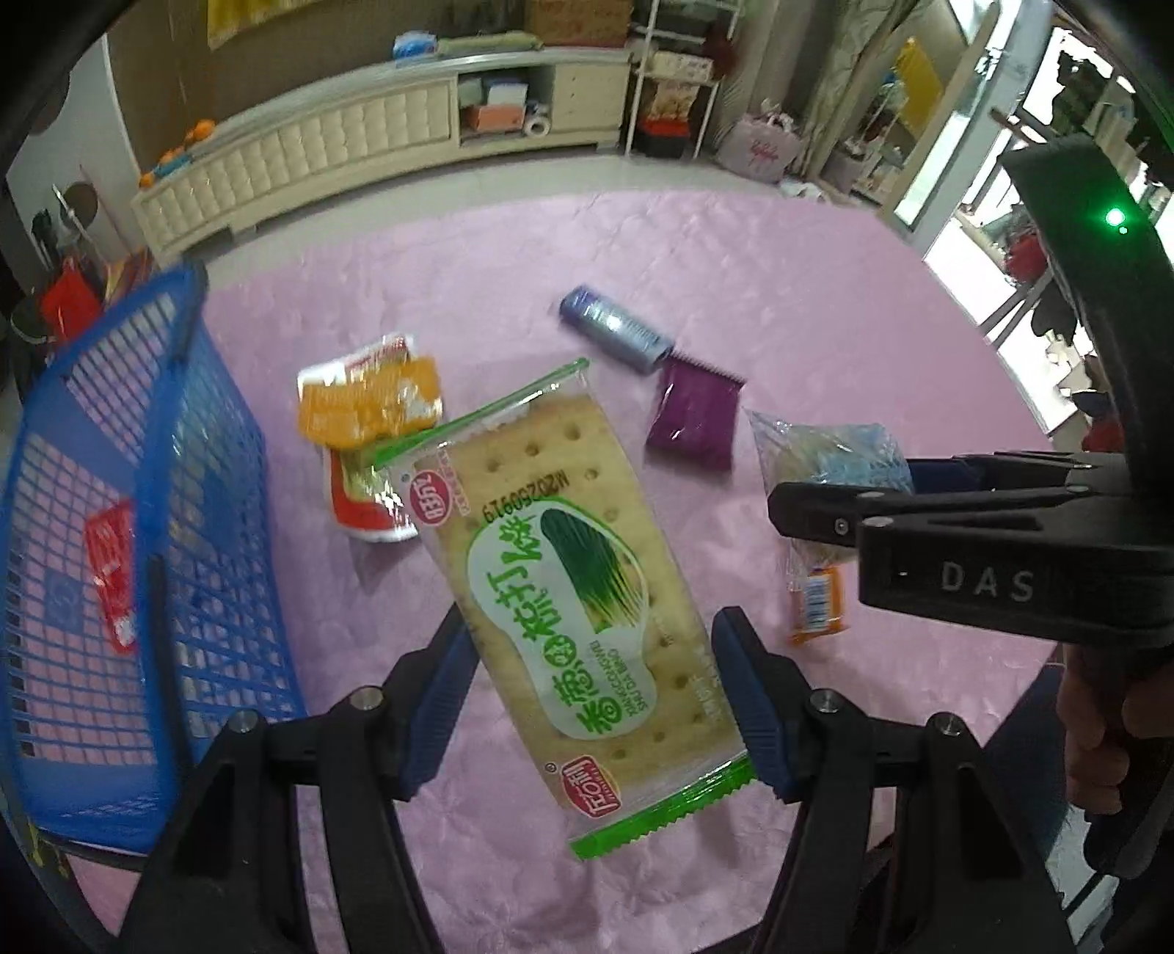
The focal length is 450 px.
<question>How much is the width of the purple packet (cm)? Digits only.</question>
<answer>4.6</answer>
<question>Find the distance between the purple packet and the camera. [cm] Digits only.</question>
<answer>24.1</answer>
